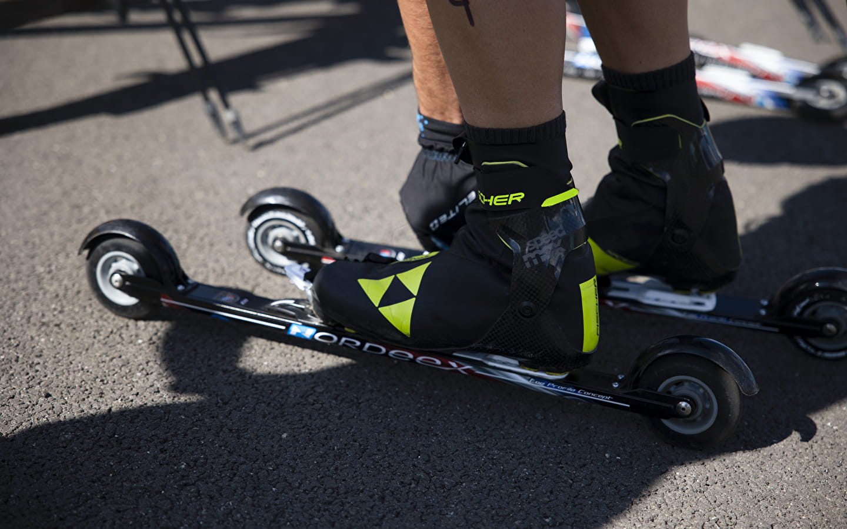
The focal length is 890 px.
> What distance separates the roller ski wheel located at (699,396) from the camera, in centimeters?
88.2 centimeters
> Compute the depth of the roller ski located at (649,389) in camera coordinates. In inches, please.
35.2 inches
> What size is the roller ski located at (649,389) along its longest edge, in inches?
28.2 inches
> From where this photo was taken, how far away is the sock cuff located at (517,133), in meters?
0.804 meters
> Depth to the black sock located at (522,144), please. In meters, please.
0.811 meters
